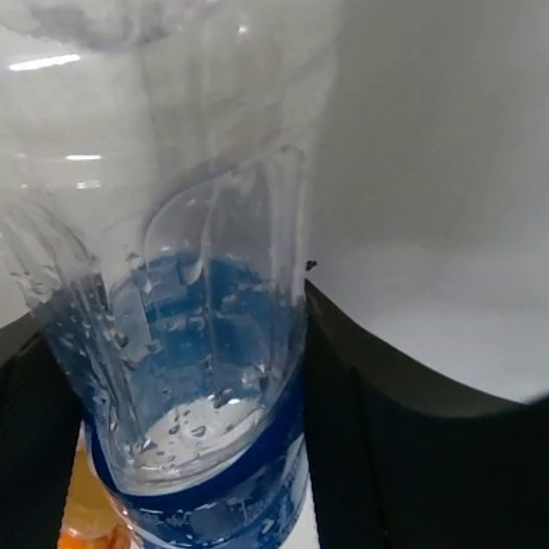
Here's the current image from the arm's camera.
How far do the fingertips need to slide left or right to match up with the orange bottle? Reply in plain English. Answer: From here, 6.1 cm left.
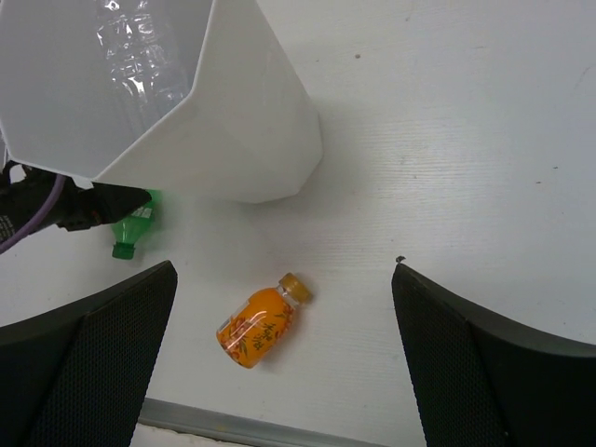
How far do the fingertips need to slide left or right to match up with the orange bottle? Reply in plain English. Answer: From here, 3.6 cm left.
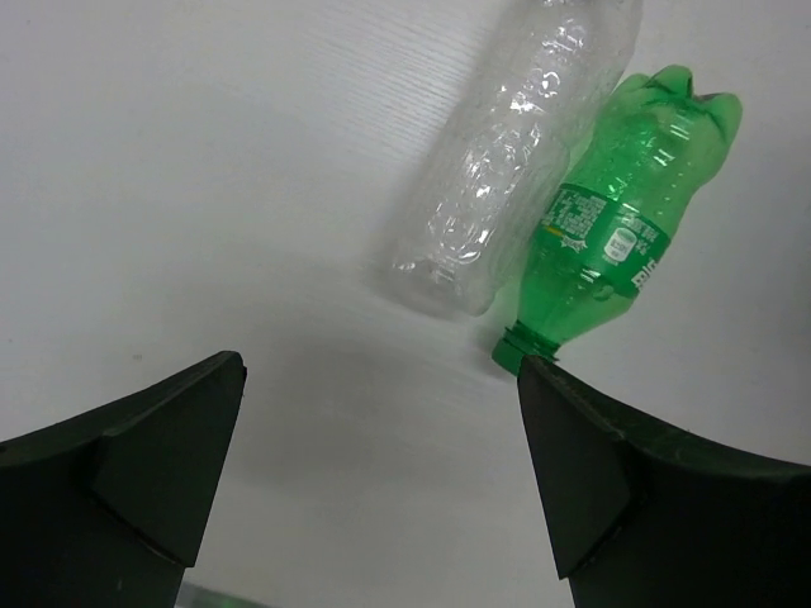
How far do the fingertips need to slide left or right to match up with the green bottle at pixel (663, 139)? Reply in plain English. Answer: From here, 12.6 cm right.
